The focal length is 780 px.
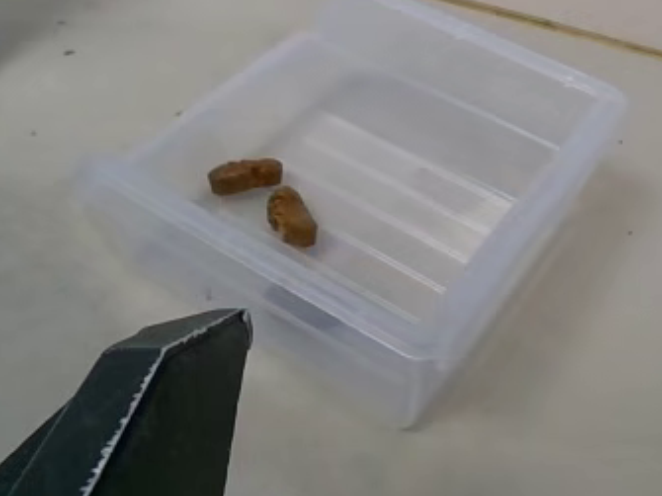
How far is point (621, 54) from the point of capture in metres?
0.287

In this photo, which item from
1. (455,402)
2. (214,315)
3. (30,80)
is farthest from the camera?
(30,80)

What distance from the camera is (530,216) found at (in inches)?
8.77

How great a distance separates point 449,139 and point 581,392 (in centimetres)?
10.0

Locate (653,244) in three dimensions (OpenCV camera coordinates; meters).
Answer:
(0.096, -0.001, 0.223)

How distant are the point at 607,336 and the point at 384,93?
0.379 feet

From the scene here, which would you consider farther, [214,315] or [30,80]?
[30,80]

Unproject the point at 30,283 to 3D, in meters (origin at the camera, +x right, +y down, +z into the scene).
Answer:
(-0.078, 0.009, 0.213)

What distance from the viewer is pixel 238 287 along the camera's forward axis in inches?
8.35

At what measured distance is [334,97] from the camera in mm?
265

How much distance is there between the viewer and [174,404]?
0.077m

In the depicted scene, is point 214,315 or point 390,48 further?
point 390,48

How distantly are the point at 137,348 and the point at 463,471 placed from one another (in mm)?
114

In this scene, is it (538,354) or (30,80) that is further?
(30,80)

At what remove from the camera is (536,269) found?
0.217 metres

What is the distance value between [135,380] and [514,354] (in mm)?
140

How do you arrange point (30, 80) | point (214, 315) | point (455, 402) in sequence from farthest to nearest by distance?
point (30, 80), point (455, 402), point (214, 315)

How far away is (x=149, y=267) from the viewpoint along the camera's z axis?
0.711 ft

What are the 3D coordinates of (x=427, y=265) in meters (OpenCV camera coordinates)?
(0.027, 0.005, 0.218)

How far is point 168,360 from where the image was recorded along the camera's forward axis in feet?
0.255

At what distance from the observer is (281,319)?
0.668 ft

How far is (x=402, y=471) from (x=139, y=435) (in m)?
0.116
